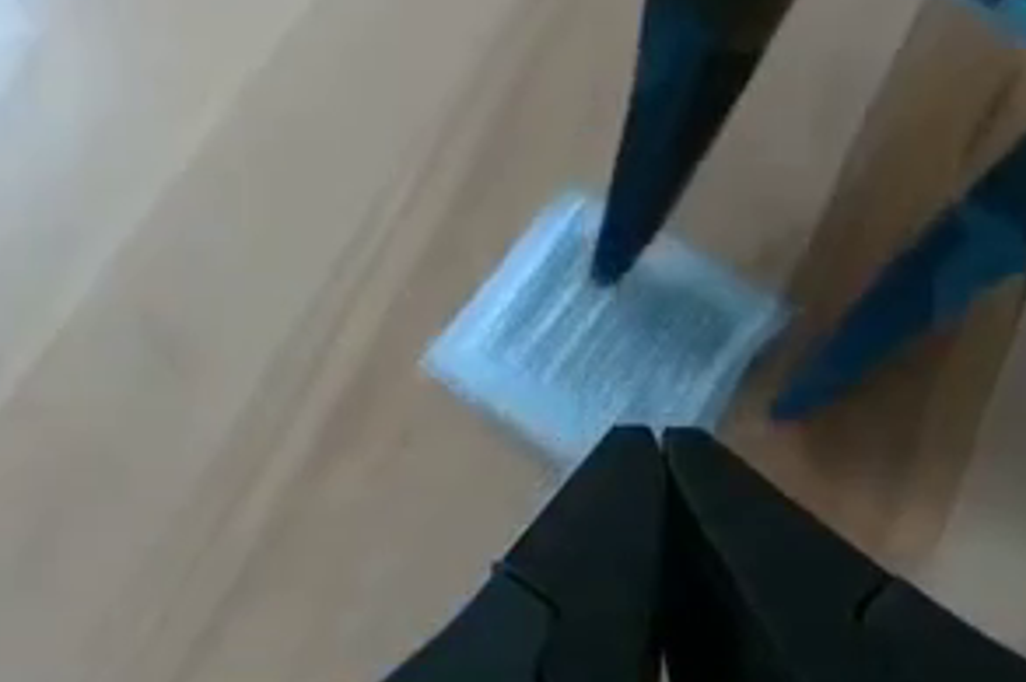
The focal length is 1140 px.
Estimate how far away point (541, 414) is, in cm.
22.2
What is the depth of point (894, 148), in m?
0.24
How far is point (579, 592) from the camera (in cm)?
7.2
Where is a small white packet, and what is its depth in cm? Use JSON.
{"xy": [572, 354], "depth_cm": 22.7}
